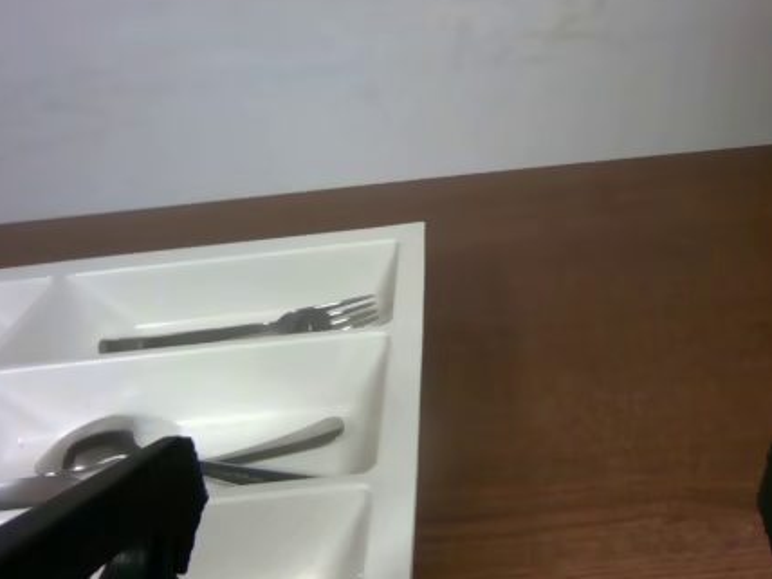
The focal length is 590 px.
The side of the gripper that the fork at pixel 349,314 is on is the left.
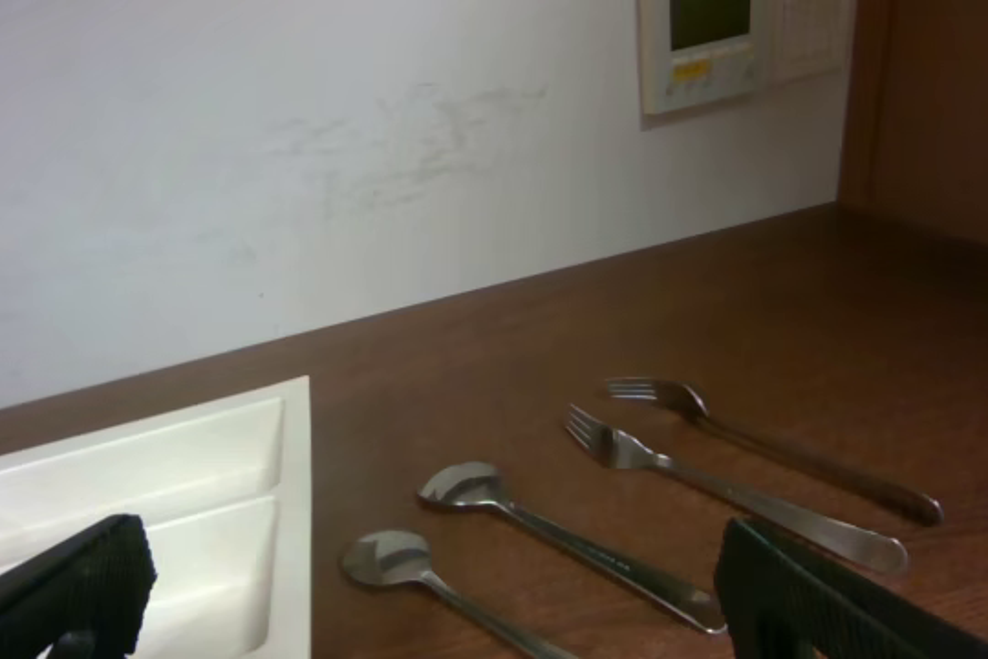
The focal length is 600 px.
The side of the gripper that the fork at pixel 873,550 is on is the right.
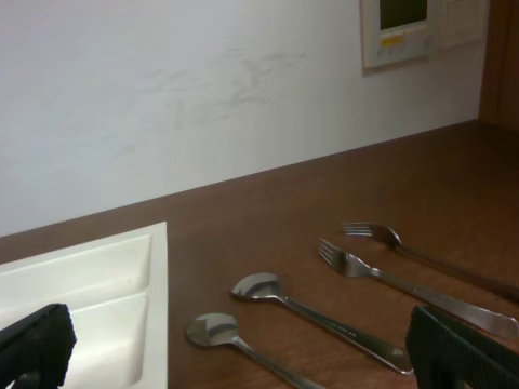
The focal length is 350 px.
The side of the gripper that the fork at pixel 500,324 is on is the right.
